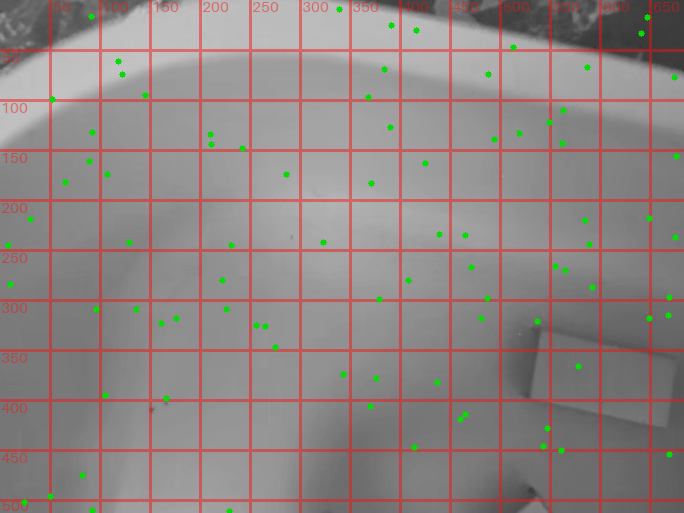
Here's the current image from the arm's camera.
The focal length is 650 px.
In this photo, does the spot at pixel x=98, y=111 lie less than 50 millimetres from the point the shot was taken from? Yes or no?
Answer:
no
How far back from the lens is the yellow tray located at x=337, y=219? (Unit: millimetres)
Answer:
approximately 124 millimetres
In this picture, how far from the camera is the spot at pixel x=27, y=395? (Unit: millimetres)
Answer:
approximately 99 millimetres
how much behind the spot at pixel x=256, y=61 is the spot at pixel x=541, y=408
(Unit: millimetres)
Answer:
approximately 60 millimetres
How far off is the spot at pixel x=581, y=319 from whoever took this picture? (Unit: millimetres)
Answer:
approximately 126 millimetres
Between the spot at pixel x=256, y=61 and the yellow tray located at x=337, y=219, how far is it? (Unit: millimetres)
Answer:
approximately 60 millimetres
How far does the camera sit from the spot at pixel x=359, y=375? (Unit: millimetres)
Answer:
approximately 125 millimetres
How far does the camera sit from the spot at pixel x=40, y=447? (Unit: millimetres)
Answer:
approximately 108 millimetres
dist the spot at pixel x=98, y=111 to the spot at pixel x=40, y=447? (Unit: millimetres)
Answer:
approximately 64 millimetres
